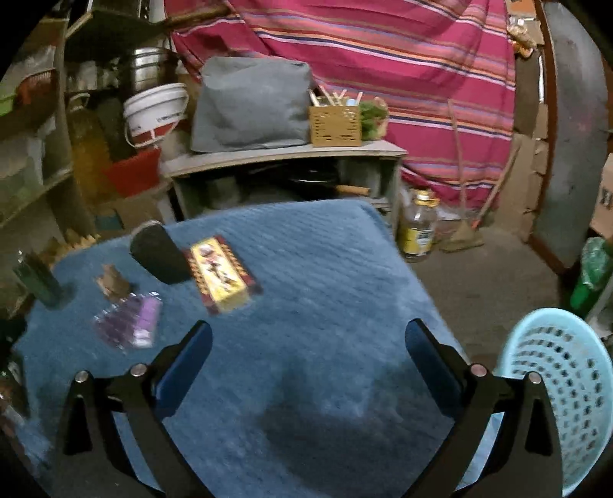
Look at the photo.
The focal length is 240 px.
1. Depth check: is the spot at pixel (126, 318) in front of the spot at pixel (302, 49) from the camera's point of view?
yes
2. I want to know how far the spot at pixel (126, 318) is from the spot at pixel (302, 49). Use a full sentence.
Between the spot at pixel (126, 318) and the spot at pixel (302, 49), the distance is 109.0 cm.
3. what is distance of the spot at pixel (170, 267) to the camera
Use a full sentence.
The picture puts the spot at pixel (170, 267) at a depth of 26.2 cm.
